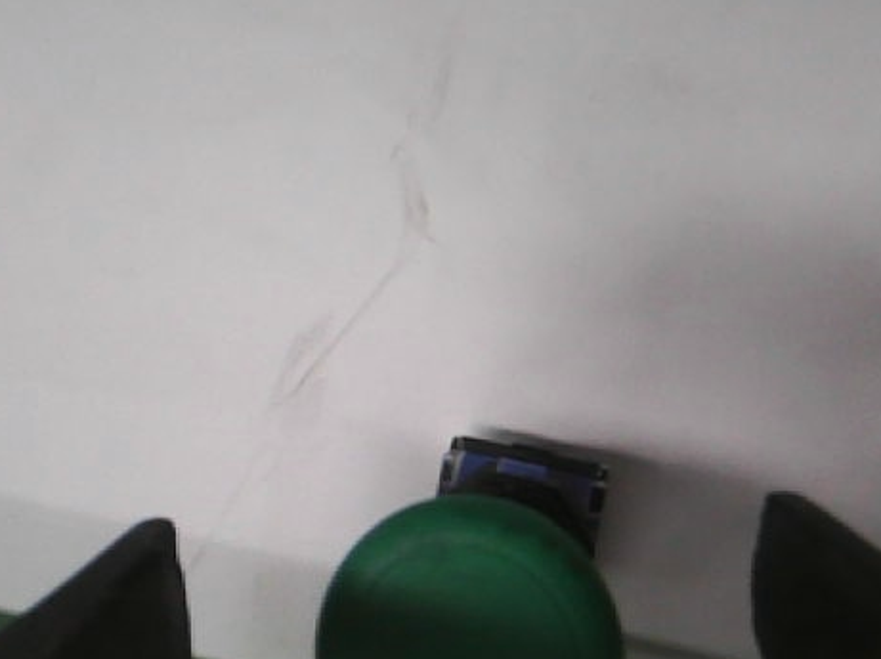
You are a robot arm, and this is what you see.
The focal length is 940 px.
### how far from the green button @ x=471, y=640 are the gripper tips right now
7 mm.

